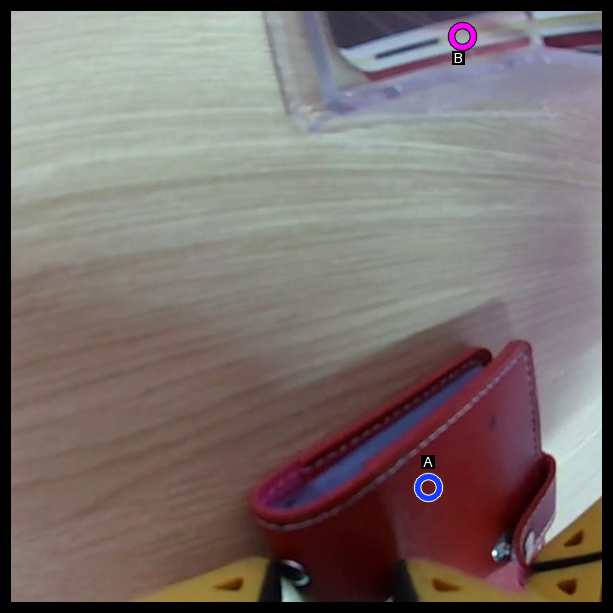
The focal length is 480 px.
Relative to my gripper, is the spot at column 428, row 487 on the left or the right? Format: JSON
{"result": "right"}
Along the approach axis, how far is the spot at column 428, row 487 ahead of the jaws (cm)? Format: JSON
{"result_cm": 1.2}
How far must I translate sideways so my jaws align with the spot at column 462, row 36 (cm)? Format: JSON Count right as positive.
{"right_cm": 2.1}
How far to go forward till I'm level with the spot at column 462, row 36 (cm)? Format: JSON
{"result_cm": 2.8}
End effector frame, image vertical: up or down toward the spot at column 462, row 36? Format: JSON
{"result": "up"}
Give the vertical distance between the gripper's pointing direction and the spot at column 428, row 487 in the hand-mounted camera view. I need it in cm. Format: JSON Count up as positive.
{"up_cm": 1.4}
